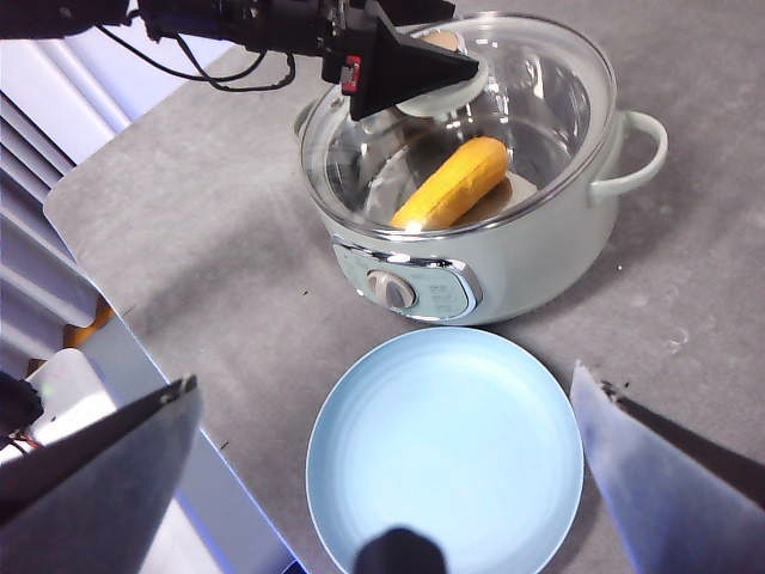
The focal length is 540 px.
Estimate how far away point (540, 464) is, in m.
0.38
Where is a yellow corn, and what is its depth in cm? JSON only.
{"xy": [451, 182], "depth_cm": 44.4}
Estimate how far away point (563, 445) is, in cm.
37.6
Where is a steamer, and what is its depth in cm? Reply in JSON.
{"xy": [526, 274], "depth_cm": 38.7}
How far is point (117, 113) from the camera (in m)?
1.37
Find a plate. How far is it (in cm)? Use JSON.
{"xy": [444, 449], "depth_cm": 40.4}
